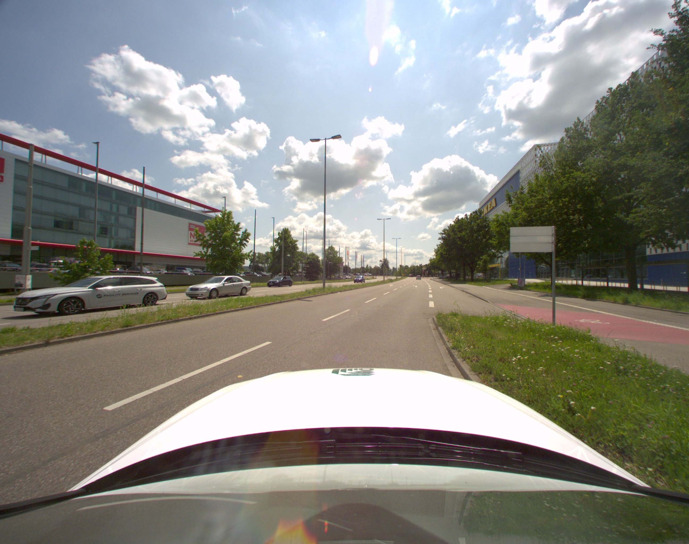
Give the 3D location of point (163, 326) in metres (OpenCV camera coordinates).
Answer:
(-5.03, 1.49, 7.00)

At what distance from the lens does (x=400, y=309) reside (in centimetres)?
1181

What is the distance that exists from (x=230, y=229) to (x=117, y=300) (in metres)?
28.3

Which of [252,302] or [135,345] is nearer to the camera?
[135,345]

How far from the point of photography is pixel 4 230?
176 ft

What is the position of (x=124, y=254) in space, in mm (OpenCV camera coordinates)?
(-62112, -4412, 71206)

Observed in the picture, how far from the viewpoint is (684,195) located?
1075cm

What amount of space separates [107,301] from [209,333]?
24.9 feet

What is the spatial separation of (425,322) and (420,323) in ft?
1.57

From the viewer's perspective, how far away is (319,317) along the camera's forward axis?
30.2 feet

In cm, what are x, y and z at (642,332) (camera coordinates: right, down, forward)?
(811, 169, 712)

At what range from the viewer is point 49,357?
4.38 m

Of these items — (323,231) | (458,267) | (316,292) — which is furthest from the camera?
(458,267)

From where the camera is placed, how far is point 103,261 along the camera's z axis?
2162 cm

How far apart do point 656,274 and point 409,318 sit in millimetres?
41551

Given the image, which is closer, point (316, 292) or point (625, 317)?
point (625, 317)

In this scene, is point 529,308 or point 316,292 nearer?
point 529,308

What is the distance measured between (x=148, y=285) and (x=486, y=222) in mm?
54452

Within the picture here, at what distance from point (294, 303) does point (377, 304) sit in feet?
14.2

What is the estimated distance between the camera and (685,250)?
92.3ft

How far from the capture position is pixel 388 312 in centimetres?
1096

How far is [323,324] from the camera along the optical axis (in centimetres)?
785

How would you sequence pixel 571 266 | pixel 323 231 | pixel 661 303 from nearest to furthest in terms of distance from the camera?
pixel 661 303, pixel 323 231, pixel 571 266
